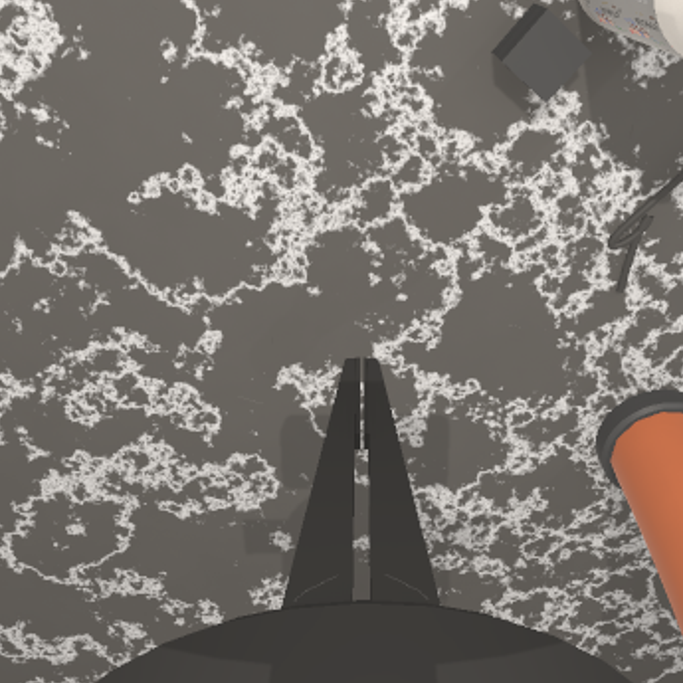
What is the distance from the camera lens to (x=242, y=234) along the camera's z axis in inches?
18.46

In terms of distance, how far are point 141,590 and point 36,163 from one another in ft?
1.23

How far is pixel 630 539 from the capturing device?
60.1 cm

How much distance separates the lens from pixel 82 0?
1.312 ft

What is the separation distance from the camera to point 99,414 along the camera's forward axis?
545mm

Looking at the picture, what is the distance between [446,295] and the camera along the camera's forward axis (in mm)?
488

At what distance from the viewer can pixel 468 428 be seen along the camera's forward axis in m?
0.55

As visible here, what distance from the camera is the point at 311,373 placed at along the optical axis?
52.3 centimetres

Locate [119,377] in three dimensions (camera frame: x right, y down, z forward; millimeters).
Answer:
(-158, 25, 528)

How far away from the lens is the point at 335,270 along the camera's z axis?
48.0cm

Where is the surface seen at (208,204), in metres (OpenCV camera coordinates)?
(-0.084, -0.088, 0.459)
